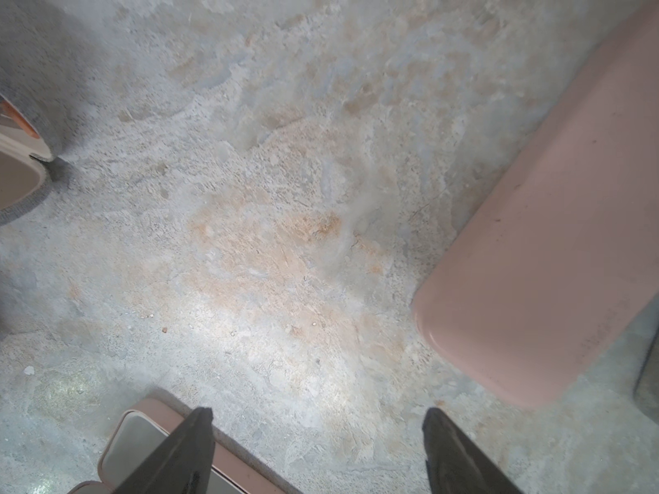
In this photo, of the long pink case located at (564, 239) and the small pink case located at (137, 440), the one closer to the camera is the long pink case.
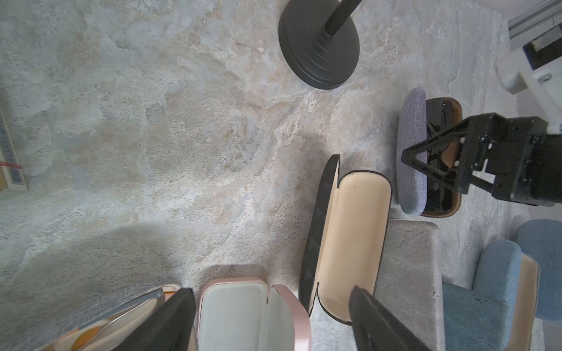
In this photo, of the open pink case located at (234, 313) and the microphone stand located at (319, 46), the one closer to the camera is the open pink case.
